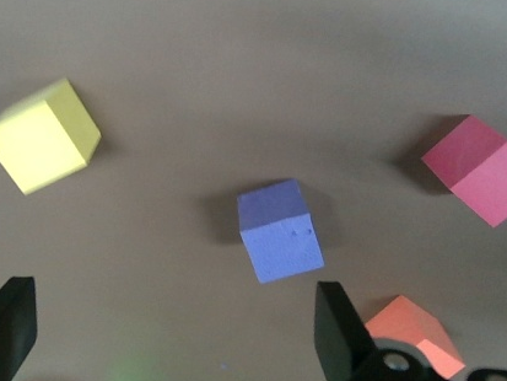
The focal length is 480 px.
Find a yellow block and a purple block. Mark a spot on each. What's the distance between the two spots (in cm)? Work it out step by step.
Yellow block: pixel (46, 138), depth: about 37.7 cm
Purple block: pixel (274, 218), depth: about 41.1 cm
Offset in the image plane: about 19.8 cm
Depth offset = 41.1 - 37.7 = 3.4 cm
Distance = sqrt(offset in the image plane^2 + depth offset^2) = sqrt(19.8^2 + 3.4^2) = 20.1 cm
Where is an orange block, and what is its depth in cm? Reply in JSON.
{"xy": [405, 322], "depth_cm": 48.7}
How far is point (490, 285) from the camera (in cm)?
50.8
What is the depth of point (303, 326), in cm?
53.2
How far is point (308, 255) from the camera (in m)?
0.417
